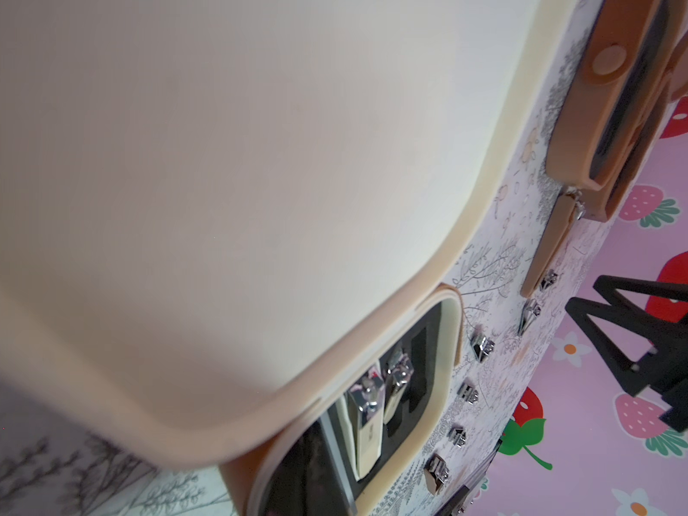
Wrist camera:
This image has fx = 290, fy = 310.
- Which has the lower depth value, the point at (513, 441) or the point at (599, 90)?
[A] the point at (513, 441)
[B] the point at (599, 90)
- B
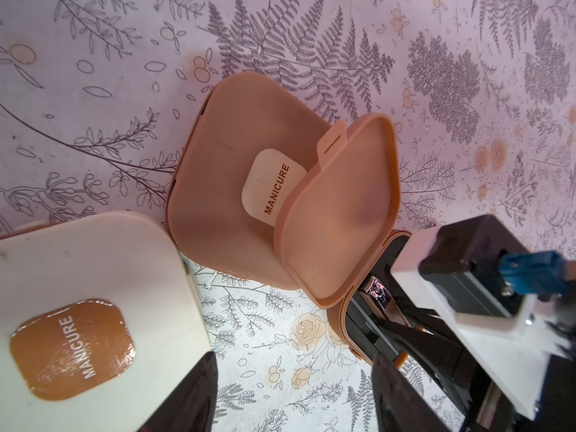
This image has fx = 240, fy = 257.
- Which has the lower depth value, the closed cream rounded-square case near (73, 299) or the point at (351, 116)?
[A] the point at (351, 116)
[B] the closed cream rounded-square case near (73, 299)
- B
